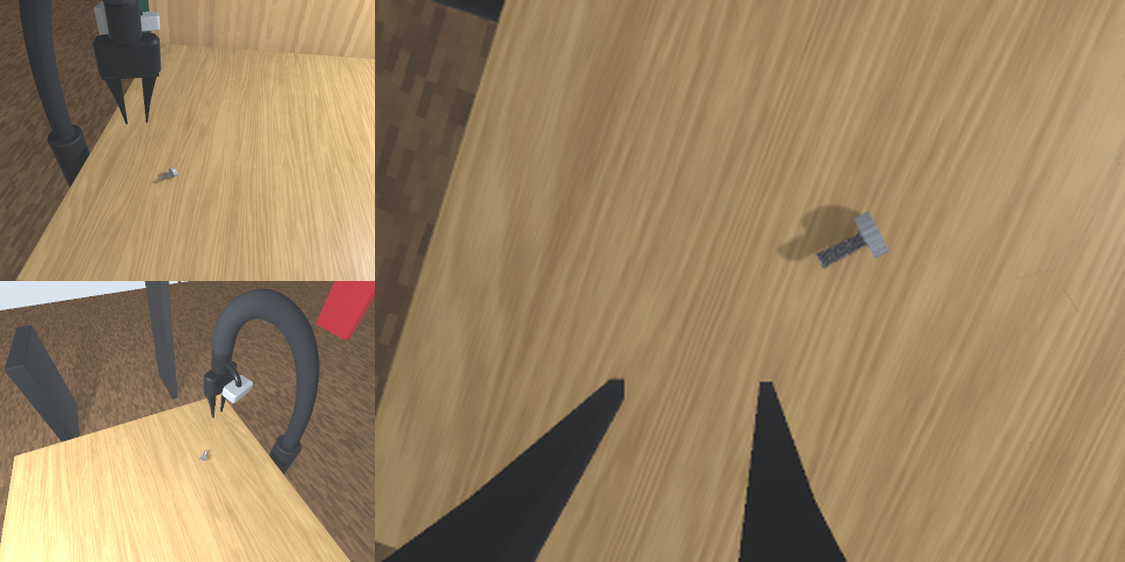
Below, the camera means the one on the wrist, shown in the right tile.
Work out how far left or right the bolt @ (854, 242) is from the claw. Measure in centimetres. right: 6.0 centimetres
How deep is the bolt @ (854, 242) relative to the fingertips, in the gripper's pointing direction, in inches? 6.6 inches
